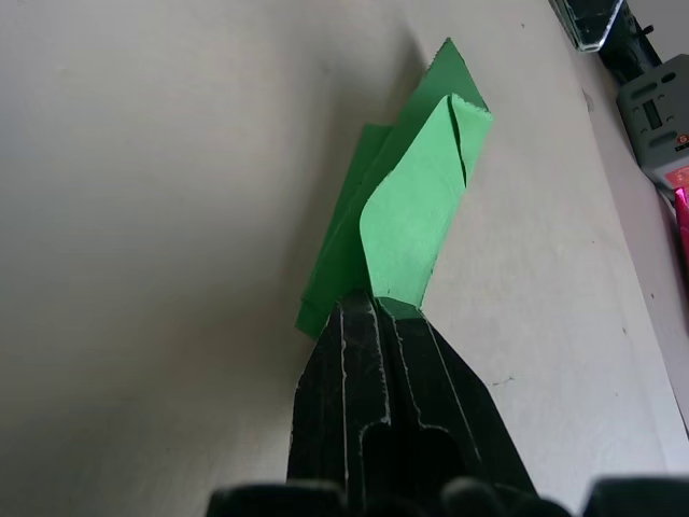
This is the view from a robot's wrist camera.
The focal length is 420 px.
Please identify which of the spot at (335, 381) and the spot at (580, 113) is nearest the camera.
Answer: spot at (335, 381)
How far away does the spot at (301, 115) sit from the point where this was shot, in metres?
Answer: 0.112
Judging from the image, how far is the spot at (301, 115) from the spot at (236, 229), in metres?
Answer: 0.041
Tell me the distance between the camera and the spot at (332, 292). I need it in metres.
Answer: 0.099
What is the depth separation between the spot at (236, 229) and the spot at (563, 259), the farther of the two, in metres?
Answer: 0.114
